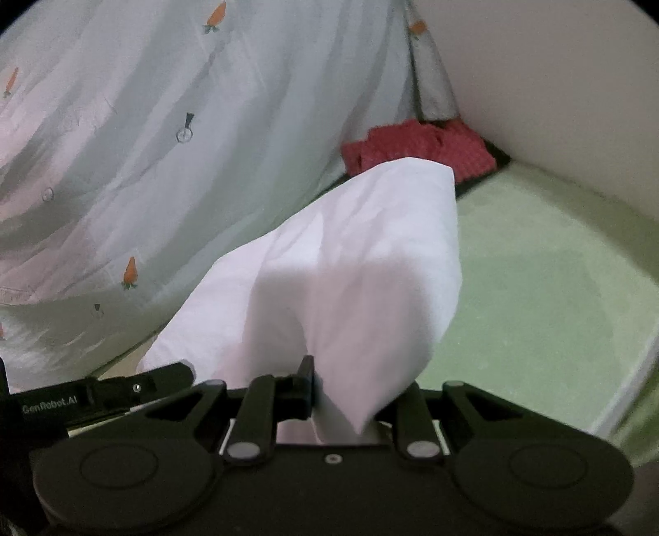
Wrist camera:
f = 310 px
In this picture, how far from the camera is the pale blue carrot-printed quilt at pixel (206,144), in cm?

40.7 cm

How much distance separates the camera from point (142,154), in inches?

14.6 in

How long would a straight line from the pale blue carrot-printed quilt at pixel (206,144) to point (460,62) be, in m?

0.448 m

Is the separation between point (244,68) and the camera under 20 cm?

no

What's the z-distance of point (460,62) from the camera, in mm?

397 mm

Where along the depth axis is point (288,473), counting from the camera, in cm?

4.9 cm

